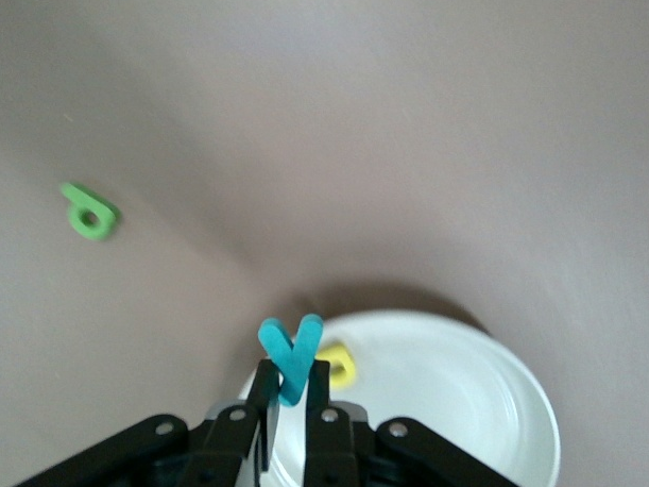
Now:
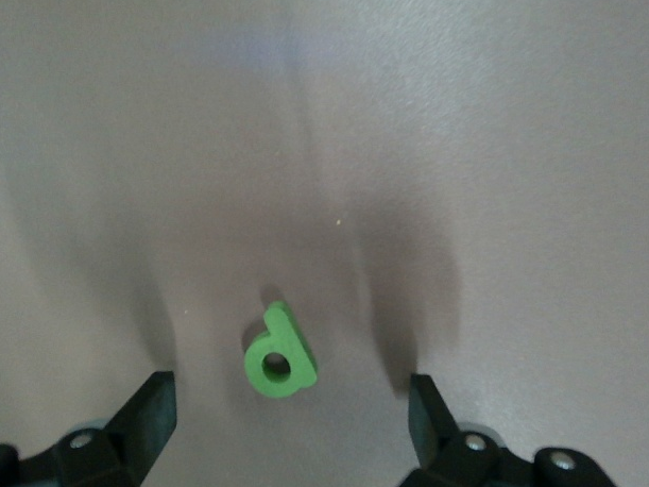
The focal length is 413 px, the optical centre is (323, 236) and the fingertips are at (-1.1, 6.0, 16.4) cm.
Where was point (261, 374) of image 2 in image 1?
[79, 222]
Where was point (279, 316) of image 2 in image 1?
[74, 191]
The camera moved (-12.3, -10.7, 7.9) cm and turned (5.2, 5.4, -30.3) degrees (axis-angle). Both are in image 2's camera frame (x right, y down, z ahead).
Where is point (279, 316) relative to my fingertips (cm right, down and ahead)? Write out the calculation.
Match in image 1: (74, 191)
Lens distortion: small
Corrected for the turn = (74, 191) rotated by (-5.2, -5.4, 30.3) degrees = (76, 91)
Parallax in y = 91 - 316 = -225 px
Pixels from centre = 91 - 236 = -145 px
Depth = (focal length * move down - pixels from centre * move ahead) / parallax = (413 * (-10.7) - (-145) * 7.9) / (-225) = (-4419.1 - (-1145.5)) / (-225) = -3273.6 / (-225) = 14.5 cm
Right of the camera = (x - centre x) * depth / focal length = (279 - 323) * 14.5 / 413 = -1.5 cm
Down from the camera = (y - centre y) * depth / focal length = (316 - 236) * 14.5 / 413 = 2.8 cm
Offset = (right, down, depth) - fingertips = (-1.5, 2.8, 14.5) - (-1.1, 6.0, 16.4) = (-0.4, -3.2, -1.9) cm
If I closed now, would that point be between the fingertips? no
